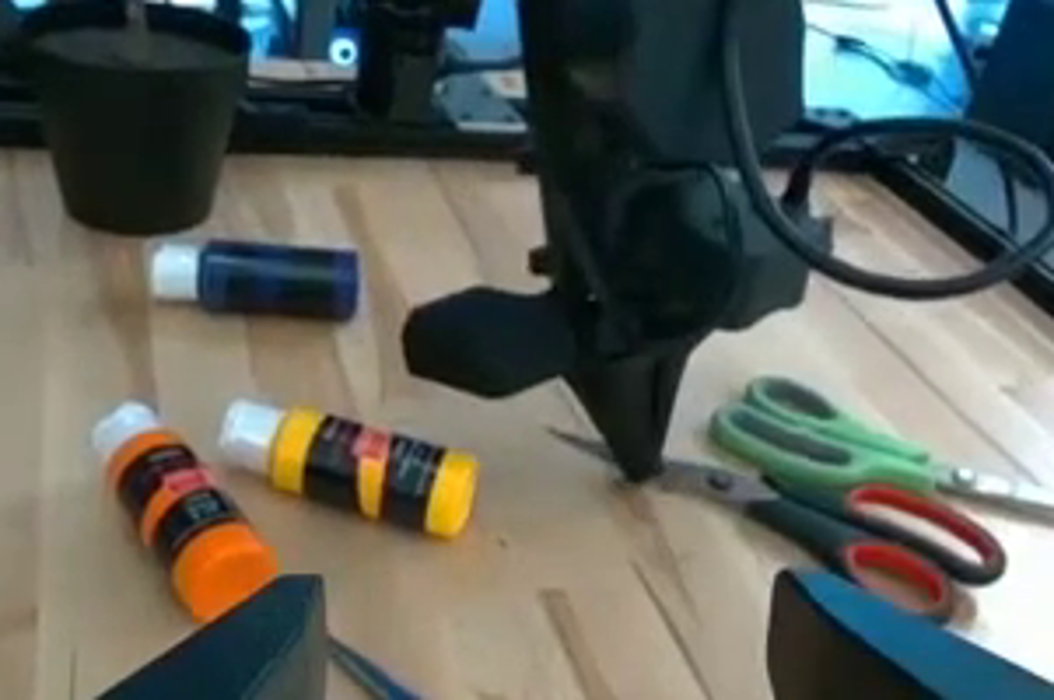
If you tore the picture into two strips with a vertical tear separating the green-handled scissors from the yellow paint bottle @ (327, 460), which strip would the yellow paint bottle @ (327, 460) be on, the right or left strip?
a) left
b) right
a) left
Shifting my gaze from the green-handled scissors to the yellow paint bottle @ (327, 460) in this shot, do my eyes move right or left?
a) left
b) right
a) left
